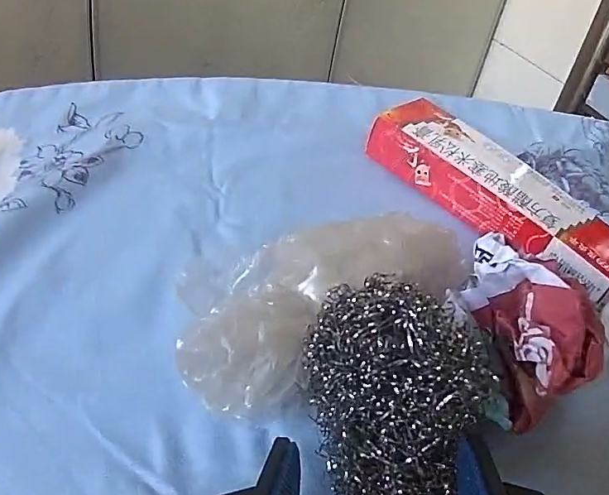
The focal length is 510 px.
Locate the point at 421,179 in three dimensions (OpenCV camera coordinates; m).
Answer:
(0.056, -0.034, 0.243)

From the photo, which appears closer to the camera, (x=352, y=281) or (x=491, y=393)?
(x=491, y=393)

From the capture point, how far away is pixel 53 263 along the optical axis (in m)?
0.19

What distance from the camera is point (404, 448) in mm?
107

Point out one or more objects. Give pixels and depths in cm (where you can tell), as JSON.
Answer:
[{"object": "crumpled red wrapper", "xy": [537, 341], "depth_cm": 12.1}, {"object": "light blue tablecloth", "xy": [14, 424], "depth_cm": 13.8}, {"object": "steel wool scourer", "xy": [386, 390], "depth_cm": 11.1}, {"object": "clear plastic bag", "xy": [270, 314]}]

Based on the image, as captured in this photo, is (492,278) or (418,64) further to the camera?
(418,64)

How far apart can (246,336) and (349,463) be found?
4.3 centimetres

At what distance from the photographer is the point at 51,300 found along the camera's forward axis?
17.6 cm

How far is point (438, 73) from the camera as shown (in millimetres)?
983

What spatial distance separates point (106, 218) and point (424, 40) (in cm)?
85.1

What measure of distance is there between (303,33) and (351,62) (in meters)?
0.12

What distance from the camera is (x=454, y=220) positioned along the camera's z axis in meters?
0.24

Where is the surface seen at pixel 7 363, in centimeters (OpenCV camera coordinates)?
(-10.5, 3.6, 15.4)

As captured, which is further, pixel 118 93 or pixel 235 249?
pixel 118 93

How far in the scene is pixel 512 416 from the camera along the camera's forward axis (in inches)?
5.39

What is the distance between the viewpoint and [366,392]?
113mm

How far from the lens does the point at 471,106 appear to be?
308 millimetres

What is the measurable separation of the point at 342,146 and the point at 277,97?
0.05 m
